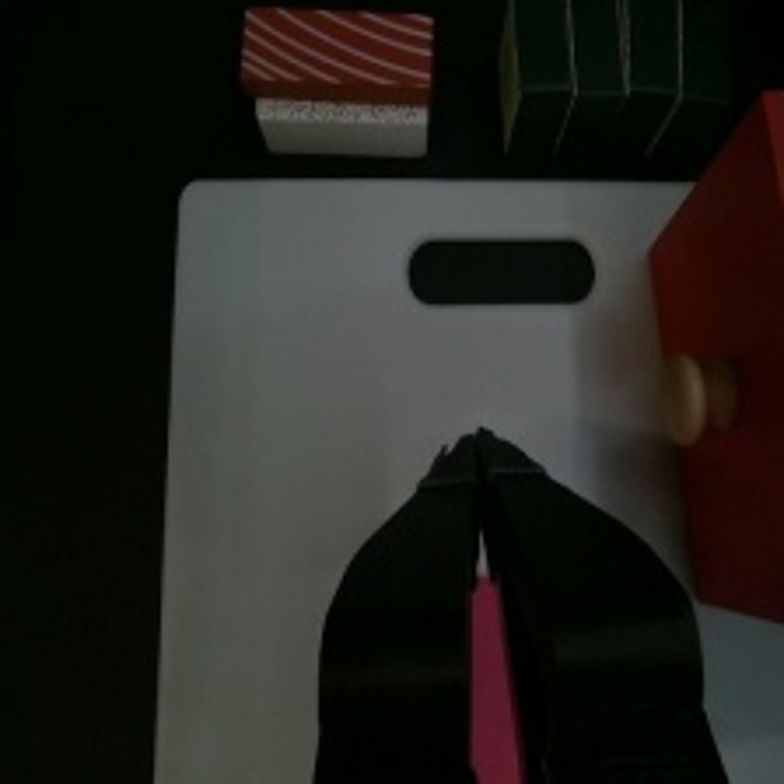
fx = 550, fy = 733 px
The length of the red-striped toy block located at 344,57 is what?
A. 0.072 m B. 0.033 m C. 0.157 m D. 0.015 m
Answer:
A.
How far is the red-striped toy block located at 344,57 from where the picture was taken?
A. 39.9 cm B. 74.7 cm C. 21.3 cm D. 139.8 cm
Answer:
C.
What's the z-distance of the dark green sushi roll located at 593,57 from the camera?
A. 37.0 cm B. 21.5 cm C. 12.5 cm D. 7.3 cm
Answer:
B.
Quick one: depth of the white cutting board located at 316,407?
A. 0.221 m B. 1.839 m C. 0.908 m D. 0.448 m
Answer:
A.
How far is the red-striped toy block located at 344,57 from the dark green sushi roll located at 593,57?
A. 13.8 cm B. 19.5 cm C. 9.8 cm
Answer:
C.
